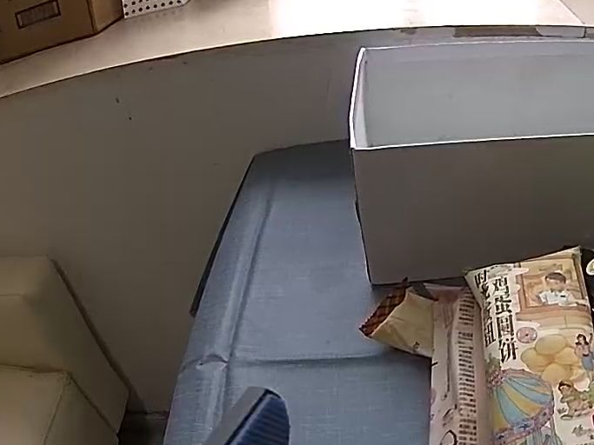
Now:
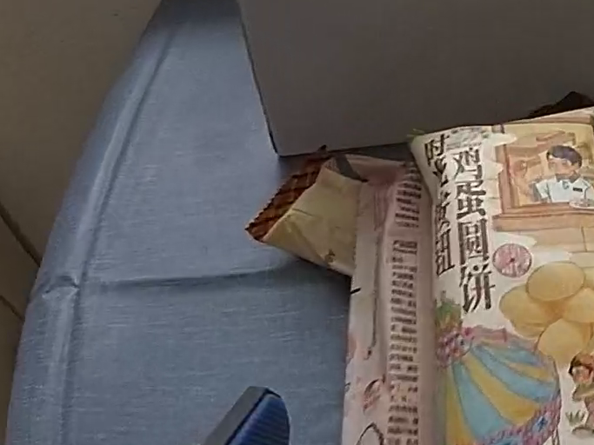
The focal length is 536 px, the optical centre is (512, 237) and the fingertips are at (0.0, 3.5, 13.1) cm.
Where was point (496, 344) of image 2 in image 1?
[519, 376]
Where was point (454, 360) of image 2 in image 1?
[496, 387]
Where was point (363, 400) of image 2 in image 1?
[442, 421]
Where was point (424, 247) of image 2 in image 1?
[477, 335]
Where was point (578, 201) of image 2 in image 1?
[563, 302]
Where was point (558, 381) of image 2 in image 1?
[552, 393]
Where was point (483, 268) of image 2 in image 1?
[511, 340]
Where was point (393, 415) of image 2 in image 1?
[462, 424]
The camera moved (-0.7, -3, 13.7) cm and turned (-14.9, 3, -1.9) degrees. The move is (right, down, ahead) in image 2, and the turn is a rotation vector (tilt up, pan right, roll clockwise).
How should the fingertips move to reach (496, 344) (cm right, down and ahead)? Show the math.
Match in image 1: (519, 376)
Lens distortion: small
Corrected for the turn = (519, 376) rotated by (14.9, -3, 1.9) degrees = (489, 233)
Parallax in y = 233 - 344 = -111 px
Pixels from centre = 233 - 237 = -4 px
Depth = (focal length · move down - pixels from centre · move ahead) / parallax = (536 · (-3) - (-4) · 13.7) / (-111) = (-1608 - (-54.8)) / (-111) = -1553.2 / (-111) = 14.0 cm
Right of the camera = (x - centre x) · depth / focal length = (496 - 512) · 14.0 / 536 = -0.4 cm
Down from the camera = (y - centre y) · depth / focal length = (344 - 237) · 14.0 / 536 = 2.8 cm
From the fingertips = (right, down, depth) - fingertips = (-0.4, 2.8, 14.0) - (0.0, 3.5, 13.1) = (-0.4, -0.7, 0.9) cm
Would the fingertips close on that exact spot? maybe
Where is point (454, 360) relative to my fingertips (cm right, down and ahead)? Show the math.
Match in image 1: (496, 387)
Lens distortion: small
Corrected for the turn = (496, 387) rotated by (14.9, -3, 1.9) degrees = (466, 243)
Parallax in y = 243 - 360 = -117 px
Pixels from centre = 243 - 237 = 6 px
Depth = (focal length · move down - pixels from centre · move ahead) / parallax = (536 · (-3) - 6 · 13.7) / (-117) = (-1608 - 82.2) / (-117) = -1690.2 / (-117) = 14.4 cm
Right of the camera = (x - centre x) · depth / focal length = (454 - 512) · 14.4 / 536 = -1.6 cm
Down from the camera = (y - centre y) · depth / focal length = (360 - 237) · 14.4 / 536 = 3.3 cm
From the fingertips = (right, down, depth) - fingertips = (-1.6, 3.3, 14.4) - (0.0, 3.5, 13.1) = (-1.6, -0.2, 1.3) cm
Would the fingertips close on that exact spot? maybe
